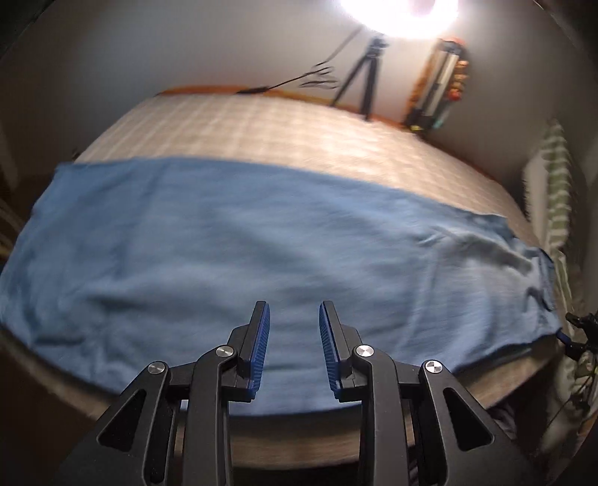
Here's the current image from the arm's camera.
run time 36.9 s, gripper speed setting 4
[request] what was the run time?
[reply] 36.9 s
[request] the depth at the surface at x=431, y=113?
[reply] 40.6 centimetres
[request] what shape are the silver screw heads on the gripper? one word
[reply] Round
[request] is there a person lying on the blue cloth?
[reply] No, nobody's on it.
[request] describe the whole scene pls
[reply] A blue cloth is spread over a light checked surface that looks like a bed or mattress, with two dark gripper jaws in the foreground. A bright light on a black tripod stands at the back near a plain wall, with a cable beside it. A striped fabric item is at the right edge.
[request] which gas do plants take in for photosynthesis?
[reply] Carbon dioxide
